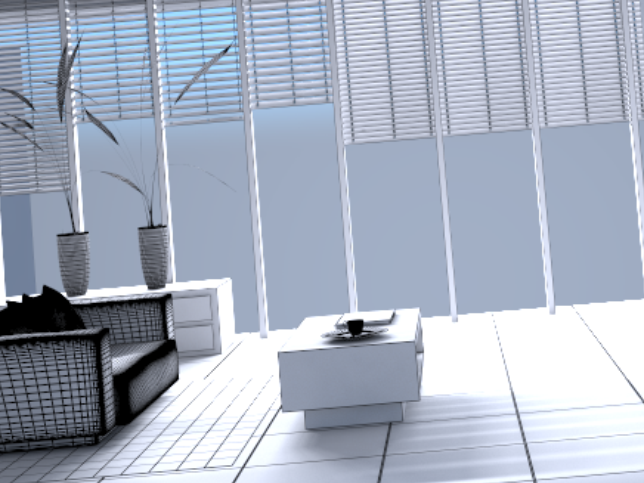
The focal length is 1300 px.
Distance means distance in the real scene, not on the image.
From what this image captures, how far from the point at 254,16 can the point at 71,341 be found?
3918 mm

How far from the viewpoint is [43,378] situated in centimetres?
640

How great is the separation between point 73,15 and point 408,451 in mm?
5232

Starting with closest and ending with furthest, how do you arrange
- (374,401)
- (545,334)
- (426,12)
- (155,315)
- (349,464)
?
1. (349,464)
2. (374,401)
3. (155,315)
4. (545,334)
5. (426,12)

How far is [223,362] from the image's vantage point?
8725mm

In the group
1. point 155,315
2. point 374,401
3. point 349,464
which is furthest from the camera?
point 155,315

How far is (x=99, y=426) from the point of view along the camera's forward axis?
6.40 metres

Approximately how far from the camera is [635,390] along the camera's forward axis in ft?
21.3

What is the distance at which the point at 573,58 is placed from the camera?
9399 mm

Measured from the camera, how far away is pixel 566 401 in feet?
21.1

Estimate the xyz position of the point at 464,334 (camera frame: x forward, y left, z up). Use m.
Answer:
(8.89, -0.96, -0.62)

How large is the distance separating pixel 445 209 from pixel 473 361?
1.89 m

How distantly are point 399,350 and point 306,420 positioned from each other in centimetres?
57

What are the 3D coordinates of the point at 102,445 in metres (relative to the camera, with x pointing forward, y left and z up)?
(6.53, 1.03, -0.95)

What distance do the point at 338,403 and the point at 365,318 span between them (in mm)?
819

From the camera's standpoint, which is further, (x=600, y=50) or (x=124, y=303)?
(x=600, y=50)

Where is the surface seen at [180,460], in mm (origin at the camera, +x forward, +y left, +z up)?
(6040, 612, -952)

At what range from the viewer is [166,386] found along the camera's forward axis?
7390mm

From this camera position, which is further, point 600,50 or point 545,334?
point 600,50

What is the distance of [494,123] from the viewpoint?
31.2ft

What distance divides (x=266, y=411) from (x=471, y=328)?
257 cm

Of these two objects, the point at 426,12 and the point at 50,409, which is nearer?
the point at 50,409

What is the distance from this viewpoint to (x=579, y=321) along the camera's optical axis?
8.97 m
